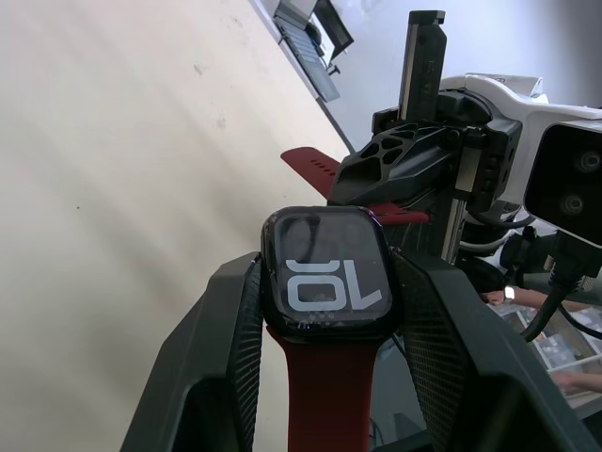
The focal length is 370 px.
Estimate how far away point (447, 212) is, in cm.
15.1
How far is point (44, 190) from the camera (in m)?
0.139
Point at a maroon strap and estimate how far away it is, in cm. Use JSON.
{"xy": [329, 376], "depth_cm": 8.6}
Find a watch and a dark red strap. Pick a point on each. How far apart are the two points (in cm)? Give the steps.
Watch: at (331, 292), depth ~ 8.7 cm
Dark red strap: at (318, 169), depth ~ 14.4 cm
Gap across the image ~ 3.8 cm
Depth gap = 14.4 - 8.7 = 5.7 cm
Total distance = sqrt(gap across the image**2 + depth gap**2) = sqrt(3.8**2 + 5.7**2) = 6.9 cm
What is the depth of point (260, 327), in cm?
8.8
